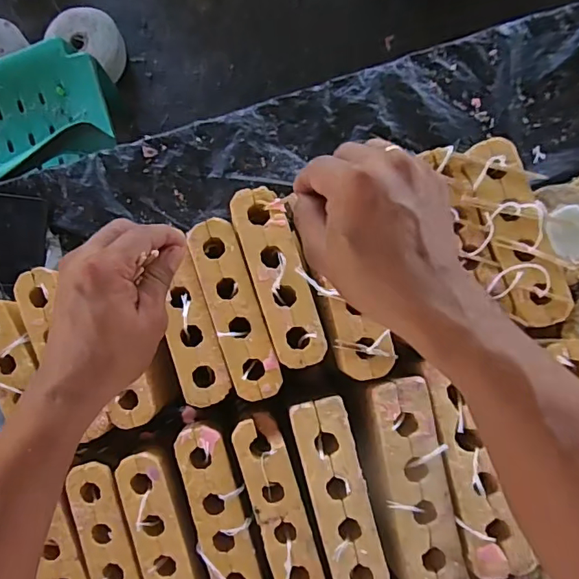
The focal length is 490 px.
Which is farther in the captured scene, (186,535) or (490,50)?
(490,50)

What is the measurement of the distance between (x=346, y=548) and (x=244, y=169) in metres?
0.44

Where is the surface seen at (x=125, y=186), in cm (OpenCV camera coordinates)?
(-22.3, -13.4, 61.9)

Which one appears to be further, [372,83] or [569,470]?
[372,83]

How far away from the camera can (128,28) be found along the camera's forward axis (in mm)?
1366

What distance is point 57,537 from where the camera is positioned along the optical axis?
0.39 metres

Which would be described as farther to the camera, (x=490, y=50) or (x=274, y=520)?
(x=490, y=50)

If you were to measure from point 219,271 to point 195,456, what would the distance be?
6.47 inches

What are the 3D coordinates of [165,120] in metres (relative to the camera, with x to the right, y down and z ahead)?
(-0.361, -0.459, 1.333)

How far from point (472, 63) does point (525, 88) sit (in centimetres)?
7.0

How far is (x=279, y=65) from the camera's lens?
1423 mm

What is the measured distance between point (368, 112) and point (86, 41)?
0.98 m

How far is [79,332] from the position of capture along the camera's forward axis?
28.2 cm

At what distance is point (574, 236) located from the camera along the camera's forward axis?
500 millimetres

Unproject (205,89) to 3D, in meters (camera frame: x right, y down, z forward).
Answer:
(-0.257, -0.552, 1.380)

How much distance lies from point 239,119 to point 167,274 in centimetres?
36.2

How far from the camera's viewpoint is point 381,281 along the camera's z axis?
0.29 metres

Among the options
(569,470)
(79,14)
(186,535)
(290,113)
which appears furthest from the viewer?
(79,14)

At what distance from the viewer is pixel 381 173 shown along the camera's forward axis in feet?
0.97

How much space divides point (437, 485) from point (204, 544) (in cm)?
20.3

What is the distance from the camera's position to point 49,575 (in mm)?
383

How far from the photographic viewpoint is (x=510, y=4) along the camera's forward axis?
144.6cm

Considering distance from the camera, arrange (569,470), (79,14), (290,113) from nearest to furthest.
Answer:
(569,470) → (290,113) → (79,14)
